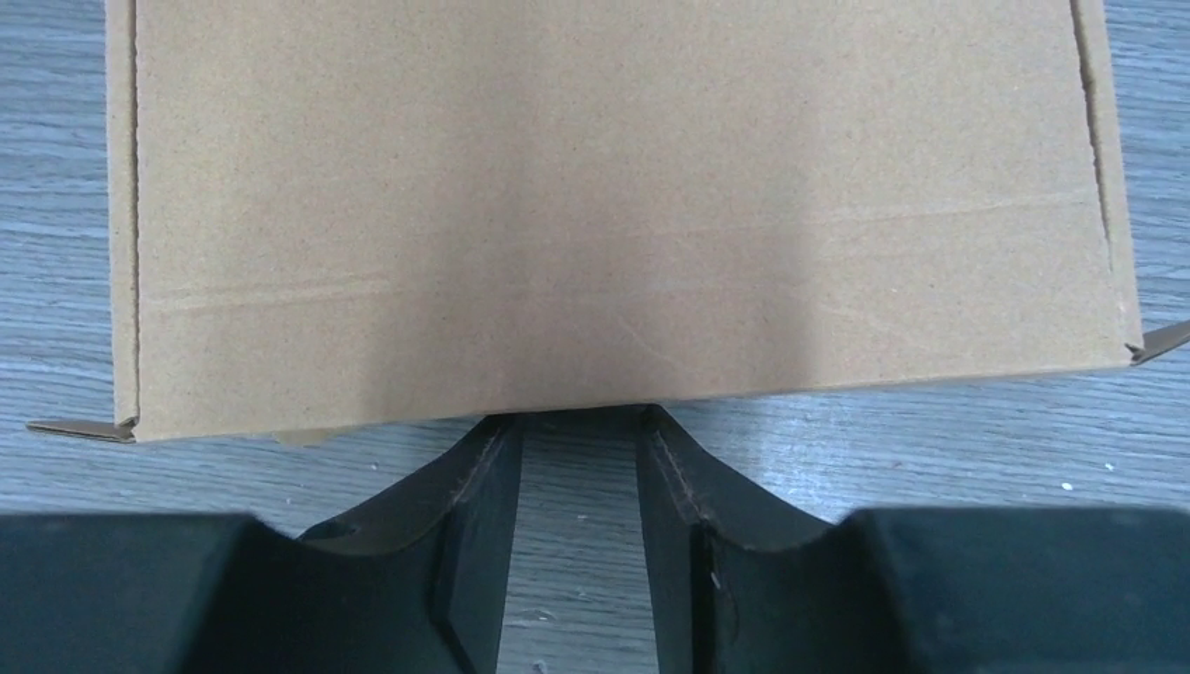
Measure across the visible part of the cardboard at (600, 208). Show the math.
Actual size ~ 20.6 cm
Opposite edges: (112, 220), (1125, 197)
Size in pixels = sqrt((1125 - 112)**2 + (220 - 197)**2) = 1013 px
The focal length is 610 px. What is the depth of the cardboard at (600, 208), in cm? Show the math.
Distance = focal length * actual size / size in pixels = 610 * 20.6 / 1013 = 12.4 cm
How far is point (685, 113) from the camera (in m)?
0.124
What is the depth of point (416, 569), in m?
0.060
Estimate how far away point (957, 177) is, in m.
0.122
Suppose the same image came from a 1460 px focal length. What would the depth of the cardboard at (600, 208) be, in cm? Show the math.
Distance = focal length * actual size / size in pixels = 1460 * 20.6 / 1013 = 29.7 cm
